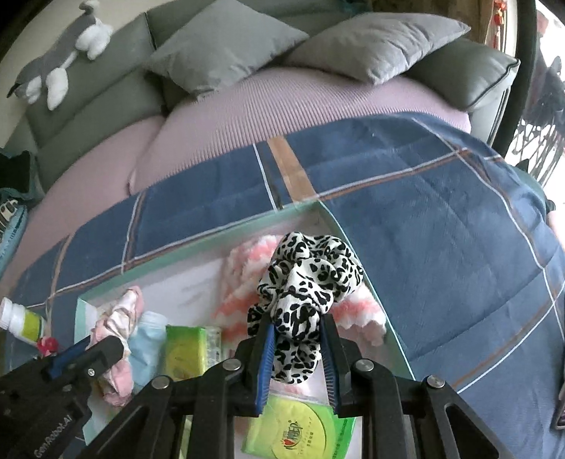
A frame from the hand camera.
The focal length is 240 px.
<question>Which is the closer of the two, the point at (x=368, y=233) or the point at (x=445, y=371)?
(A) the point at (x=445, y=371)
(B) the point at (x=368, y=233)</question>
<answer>A</answer>
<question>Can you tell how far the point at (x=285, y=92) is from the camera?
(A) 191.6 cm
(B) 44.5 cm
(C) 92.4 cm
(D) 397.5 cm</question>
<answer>B</answer>
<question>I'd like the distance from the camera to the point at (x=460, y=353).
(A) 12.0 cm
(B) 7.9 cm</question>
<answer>A</answer>
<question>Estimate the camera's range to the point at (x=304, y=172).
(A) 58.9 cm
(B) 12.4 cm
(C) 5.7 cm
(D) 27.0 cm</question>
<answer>D</answer>
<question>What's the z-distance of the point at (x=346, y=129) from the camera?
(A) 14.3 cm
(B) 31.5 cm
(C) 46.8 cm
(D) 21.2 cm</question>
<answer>B</answer>
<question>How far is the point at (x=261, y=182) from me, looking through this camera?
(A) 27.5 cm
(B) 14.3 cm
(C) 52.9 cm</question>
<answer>A</answer>
